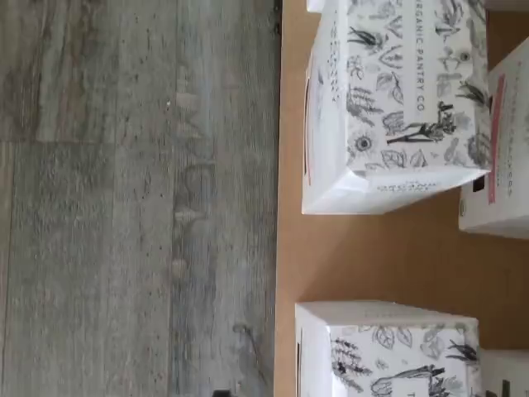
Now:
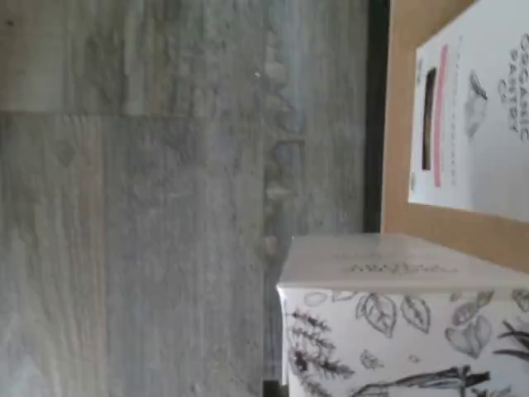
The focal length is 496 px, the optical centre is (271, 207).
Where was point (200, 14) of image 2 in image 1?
[115, 50]
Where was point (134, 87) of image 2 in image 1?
[48, 115]
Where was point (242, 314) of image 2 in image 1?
[146, 343]
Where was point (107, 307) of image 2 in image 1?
[5, 333]
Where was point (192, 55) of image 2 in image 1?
[105, 86]
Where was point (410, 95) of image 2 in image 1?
[298, 110]
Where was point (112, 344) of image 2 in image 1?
[7, 374]
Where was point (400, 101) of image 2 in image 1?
[290, 116]
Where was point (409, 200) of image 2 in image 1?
[301, 210]
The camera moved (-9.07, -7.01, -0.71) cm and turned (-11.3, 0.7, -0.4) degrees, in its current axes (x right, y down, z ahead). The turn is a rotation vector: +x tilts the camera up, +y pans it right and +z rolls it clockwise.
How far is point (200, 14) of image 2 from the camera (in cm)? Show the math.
Match in image 1: (115, 50)
Lens distortion: small
With the camera's turn undone = (115, 50) rotated by (11.3, -0.7, 0.4) degrees = (96, -69)
Disparity in x = 96 - 200 = -104 px
Pixels from centre = 96 - 271 = -175 px
Depth = (focal length * move right - pixels from centre * move ahead) / disparity = (496 * (-9.07) - (-175) * (-0.71)) / (-104) = (-4498.72 - 124.25) / (-104) = -4622.97 / (-104) = 44.5 cm
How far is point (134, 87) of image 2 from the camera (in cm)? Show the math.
Match in image 1: (48, 115)
Lens distortion: small
With the camera's turn undone = (48, 115) rotated by (11.3, -0.7, 0.4) degrees = (28, 6)
Disparity in x = 28 - 134 = -106 px
Pixels from centre = 28 - 271 = -243 px
Depth = (focal length * move right - pixels from centre * move ahead) / disparity = (496 * (-9.07) - (-243) * (-0.71)) / (-106) = (-4498.72 - 172.53) / (-106) = -4671.25 / (-106) = 44.1 cm
